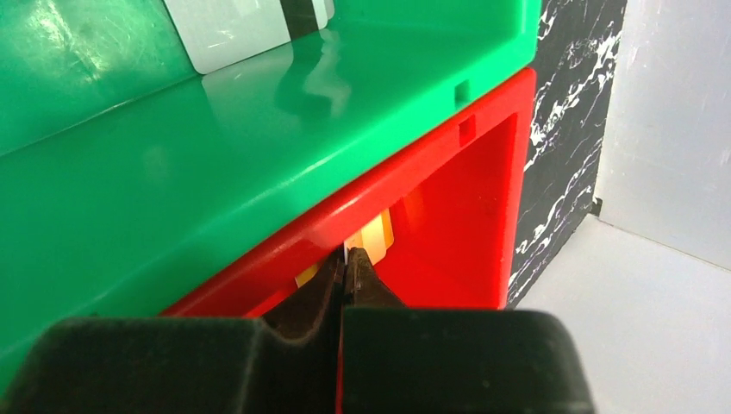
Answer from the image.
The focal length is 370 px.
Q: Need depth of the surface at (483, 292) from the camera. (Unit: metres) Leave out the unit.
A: 0.170
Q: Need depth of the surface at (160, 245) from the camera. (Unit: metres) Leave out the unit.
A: 0.055
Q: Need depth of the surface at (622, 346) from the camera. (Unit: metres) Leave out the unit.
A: 0.444
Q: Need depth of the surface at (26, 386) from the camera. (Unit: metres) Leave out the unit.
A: 0.029
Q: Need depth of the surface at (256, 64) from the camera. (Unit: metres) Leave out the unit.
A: 0.113
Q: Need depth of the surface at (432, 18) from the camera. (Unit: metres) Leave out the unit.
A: 0.106
